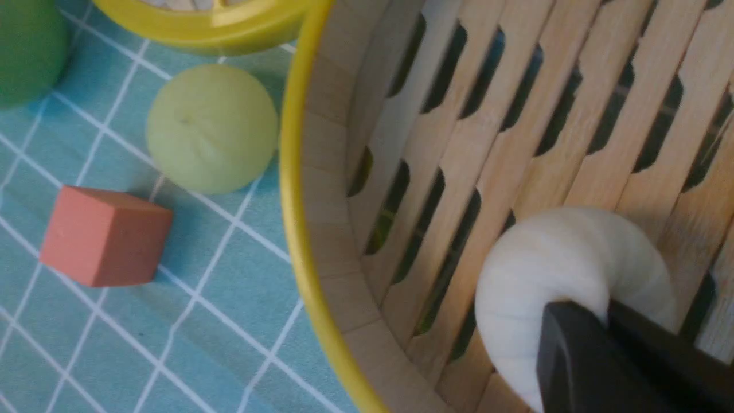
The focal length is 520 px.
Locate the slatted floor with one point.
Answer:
(504, 143)

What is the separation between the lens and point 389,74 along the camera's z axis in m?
0.195

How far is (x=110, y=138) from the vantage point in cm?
29.0

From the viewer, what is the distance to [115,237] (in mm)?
230

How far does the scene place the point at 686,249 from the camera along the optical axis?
0.519 feet

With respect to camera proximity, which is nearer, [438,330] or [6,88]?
[438,330]

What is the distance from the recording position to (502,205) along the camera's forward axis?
180 millimetres

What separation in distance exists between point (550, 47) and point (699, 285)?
0.089m

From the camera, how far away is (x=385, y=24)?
19.4cm

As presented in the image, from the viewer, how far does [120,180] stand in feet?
0.934

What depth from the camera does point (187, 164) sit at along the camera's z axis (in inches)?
8.58

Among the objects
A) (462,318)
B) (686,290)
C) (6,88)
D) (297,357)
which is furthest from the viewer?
(6,88)

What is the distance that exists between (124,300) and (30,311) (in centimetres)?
8.0

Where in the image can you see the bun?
(550, 269)

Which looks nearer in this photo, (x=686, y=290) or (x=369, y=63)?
(x=686, y=290)

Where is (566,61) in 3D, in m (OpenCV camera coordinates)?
(0.063, -0.052, 0.176)

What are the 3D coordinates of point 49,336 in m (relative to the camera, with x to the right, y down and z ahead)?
(-0.189, 0.069, 0.300)

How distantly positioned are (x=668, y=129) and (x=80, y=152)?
295 mm
